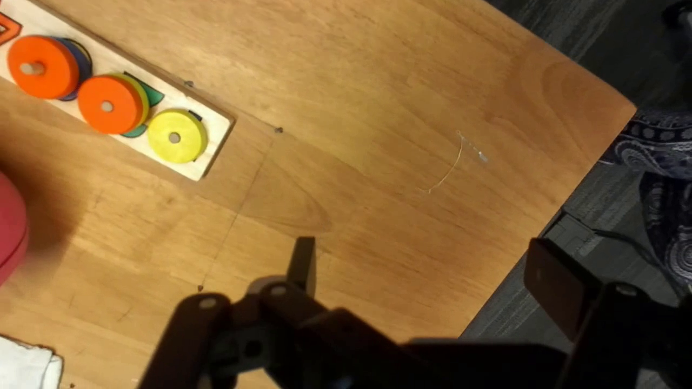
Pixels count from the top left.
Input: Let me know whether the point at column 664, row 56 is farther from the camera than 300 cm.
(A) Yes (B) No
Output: (B) No
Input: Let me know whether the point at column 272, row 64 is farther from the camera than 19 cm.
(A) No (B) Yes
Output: (B) Yes
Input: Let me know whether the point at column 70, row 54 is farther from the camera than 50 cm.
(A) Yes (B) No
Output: (B) No
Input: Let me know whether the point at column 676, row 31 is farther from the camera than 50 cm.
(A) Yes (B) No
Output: (A) Yes
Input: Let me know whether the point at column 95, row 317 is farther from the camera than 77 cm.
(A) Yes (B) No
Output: (B) No
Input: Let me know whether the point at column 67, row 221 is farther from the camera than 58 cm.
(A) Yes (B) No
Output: (B) No
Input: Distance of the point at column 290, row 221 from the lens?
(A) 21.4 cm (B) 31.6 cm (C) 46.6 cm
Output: (B) 31.6 cm
